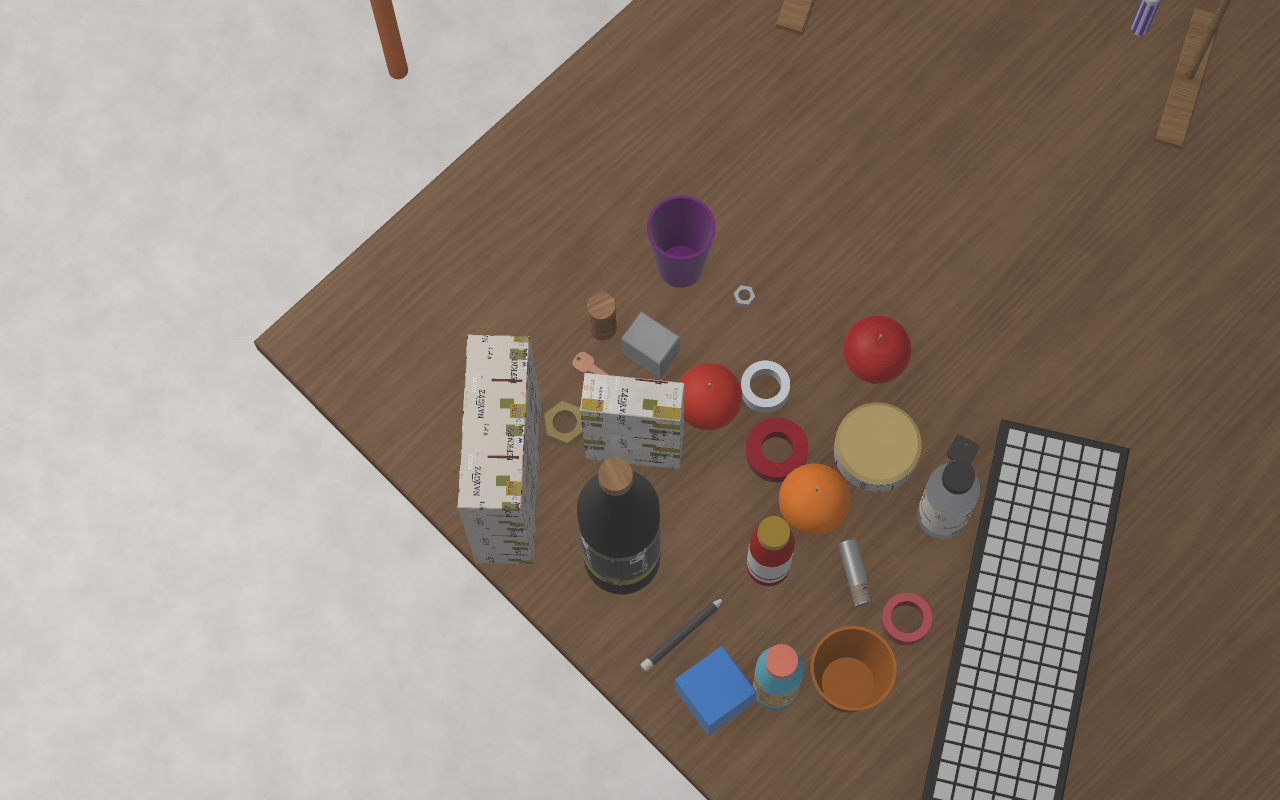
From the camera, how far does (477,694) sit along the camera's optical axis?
3.073m

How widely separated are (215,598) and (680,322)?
98.4 centimetres

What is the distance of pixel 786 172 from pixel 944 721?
23.42 inches

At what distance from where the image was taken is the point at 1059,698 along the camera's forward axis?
2.276m

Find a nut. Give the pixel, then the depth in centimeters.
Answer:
[558, 413], 237.1 centimeters

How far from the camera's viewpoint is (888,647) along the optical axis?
7.319ft

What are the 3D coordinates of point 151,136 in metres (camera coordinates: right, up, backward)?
(-0.685, 0.370, -3.318)

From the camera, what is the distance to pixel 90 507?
315.5 cm

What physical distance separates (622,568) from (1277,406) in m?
0.693

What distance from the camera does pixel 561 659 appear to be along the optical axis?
121.48 inches

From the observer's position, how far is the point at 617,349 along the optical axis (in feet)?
7.896

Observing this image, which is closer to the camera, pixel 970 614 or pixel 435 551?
pixel 970 614

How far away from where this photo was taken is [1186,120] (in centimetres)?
246.3

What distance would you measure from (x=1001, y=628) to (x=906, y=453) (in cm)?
19.4

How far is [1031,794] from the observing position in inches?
88.53

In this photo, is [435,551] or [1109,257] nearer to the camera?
[1109,257]

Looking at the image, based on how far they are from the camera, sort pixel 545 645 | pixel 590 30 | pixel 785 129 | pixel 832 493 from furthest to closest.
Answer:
pixel 590 30 → pixel 545 645 → pixel 785 129 → pixel 832 493

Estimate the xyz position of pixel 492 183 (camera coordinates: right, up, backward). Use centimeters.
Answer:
(-15.4, 22.6, -246.4)

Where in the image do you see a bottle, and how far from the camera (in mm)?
(777, 677), 2171 mm
